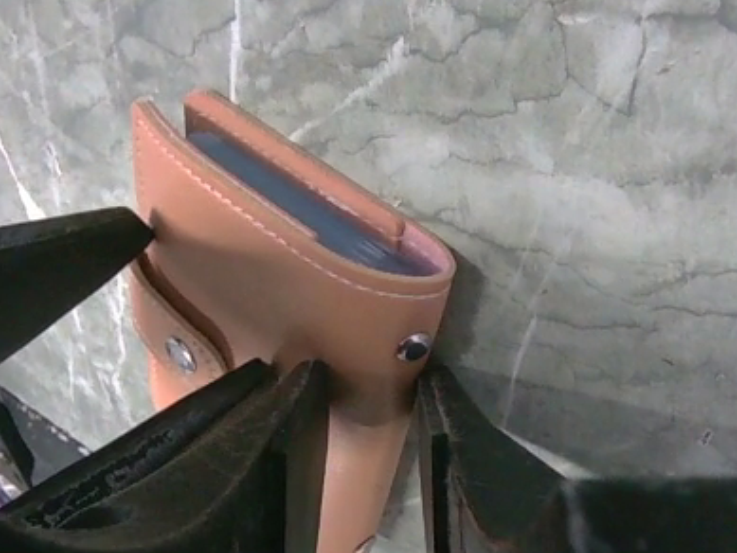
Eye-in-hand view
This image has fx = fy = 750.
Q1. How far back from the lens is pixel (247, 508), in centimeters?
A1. I'd say 8.1 cm.

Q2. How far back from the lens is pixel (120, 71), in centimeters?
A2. I'd say 17.8 cm.

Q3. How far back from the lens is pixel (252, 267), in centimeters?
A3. I'd say 14.3 cm.

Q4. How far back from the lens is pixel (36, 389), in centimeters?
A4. I'd say 36.4 cm.

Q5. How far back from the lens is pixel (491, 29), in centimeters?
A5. I'd say 10.6 cm.

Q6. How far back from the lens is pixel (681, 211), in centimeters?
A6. I'd say 9.9 cm.

